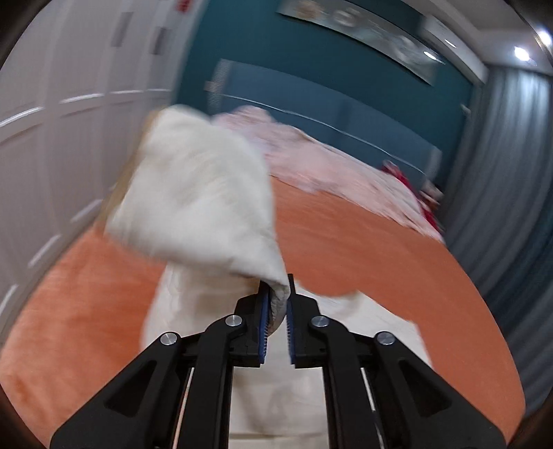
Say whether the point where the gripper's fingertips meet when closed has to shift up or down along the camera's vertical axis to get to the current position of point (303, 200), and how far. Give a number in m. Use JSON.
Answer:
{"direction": "up", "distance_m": 0.140}

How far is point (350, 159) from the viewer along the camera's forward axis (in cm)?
125.6

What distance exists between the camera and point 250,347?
0.224ft

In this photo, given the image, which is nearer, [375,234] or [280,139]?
[375,234]

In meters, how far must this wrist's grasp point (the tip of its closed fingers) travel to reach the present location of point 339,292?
0.46

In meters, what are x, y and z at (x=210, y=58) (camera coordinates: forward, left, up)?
(1.266, 0.535, 1.332)

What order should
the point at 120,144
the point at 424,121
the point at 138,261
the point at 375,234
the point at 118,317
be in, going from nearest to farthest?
the point at 118,317 < the point at 138,261 < the point at 375,234 < the point at 120,144 < the point at 424,121

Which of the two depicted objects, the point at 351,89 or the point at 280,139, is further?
the point at 351,89

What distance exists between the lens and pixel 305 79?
1.35 metres

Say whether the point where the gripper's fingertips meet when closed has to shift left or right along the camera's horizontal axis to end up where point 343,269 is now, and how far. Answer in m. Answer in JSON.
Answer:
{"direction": "right", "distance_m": 0.205}

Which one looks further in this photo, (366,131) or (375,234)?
(366,131)

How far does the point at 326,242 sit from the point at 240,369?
528 millimetres

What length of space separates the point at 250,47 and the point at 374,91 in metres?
1.06

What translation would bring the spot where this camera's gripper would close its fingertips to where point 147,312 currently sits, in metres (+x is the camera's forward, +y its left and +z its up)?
(0.187, 0.242, -0.131)

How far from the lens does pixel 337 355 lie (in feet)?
0.19

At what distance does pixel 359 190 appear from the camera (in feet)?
3.90

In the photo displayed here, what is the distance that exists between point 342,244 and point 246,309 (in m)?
0.71

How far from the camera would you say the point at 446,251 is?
1.08 metres

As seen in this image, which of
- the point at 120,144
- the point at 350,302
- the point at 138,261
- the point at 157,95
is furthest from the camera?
the point at 157,95

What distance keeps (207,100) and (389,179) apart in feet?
4.92

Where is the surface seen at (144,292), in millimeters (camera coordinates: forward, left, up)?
(350, 264, -136)

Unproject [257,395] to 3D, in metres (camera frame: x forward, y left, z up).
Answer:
(0.248, 0.029, -0.264)

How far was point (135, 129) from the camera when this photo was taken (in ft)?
3.76

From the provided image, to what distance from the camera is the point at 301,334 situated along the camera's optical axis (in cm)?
7.5

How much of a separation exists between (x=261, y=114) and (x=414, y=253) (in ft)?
3.93

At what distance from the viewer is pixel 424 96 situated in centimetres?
132.9

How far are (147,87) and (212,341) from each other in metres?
1.65
